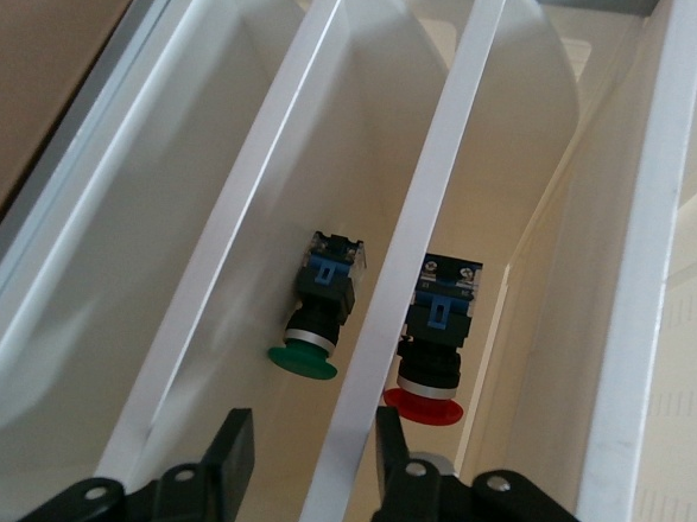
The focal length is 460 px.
How far is pixel (2, 400) from me, looking through this camera, in inches? Answer in JSON. Answer: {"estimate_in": 6.6}
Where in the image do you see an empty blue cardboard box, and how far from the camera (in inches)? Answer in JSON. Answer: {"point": null, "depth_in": null}
Where along the depth axis is pixel (227, 382), counting from the camera, in inches? Answer in JSON. Answer: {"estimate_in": 7.9}
Give the pixel coordinates of a green-capped twin. Answer in JSON. Answer: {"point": [318, 313]}
